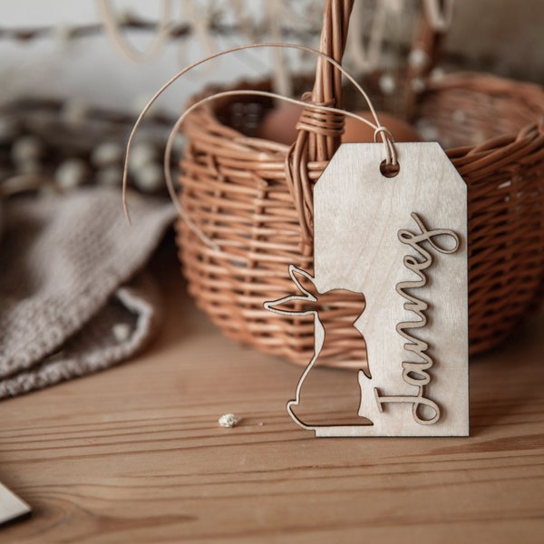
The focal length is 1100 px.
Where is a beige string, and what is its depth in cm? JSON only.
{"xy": [204, 100], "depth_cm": 36.6}
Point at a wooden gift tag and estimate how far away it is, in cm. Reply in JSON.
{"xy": [395, 284], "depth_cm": 35.2}
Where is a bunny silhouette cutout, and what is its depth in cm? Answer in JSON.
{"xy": [320, 334], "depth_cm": 36.0}
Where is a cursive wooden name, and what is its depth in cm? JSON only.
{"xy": [418, 308], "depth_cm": 35.1}
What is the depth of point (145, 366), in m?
0.42
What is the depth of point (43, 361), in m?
0.41
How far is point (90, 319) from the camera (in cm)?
44.1
